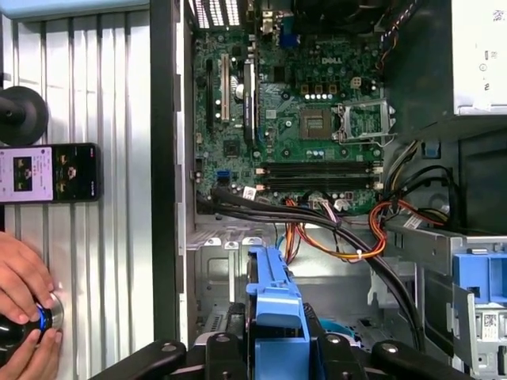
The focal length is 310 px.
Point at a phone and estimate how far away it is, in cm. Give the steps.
Pixel: (59, 173)
Edges: (49, 144), (51, 201)
Span in pixels = sqrt((51 - 49)**2 + (201 - 144)**2) = 57 px
Real span ~ 7.8 cm
Depth = focal length * real span / span in pixels = 310 * 7.8 / 57 = 42.4 cm
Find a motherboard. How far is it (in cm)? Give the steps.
Pixel: (291, 106)
Edges: (196, 115), (385, 127)
Span in pixels = sqrt((385 - 196)**2 + (127 - 115)**2) = 189 px
Real span ~ 24.6 cm
Depth = focal length * real span / span in pixels = 310 * 24.6 / 189 = 40.3 cm
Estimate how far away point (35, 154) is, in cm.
42.3
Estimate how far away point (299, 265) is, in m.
0.43
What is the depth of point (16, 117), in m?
0.41
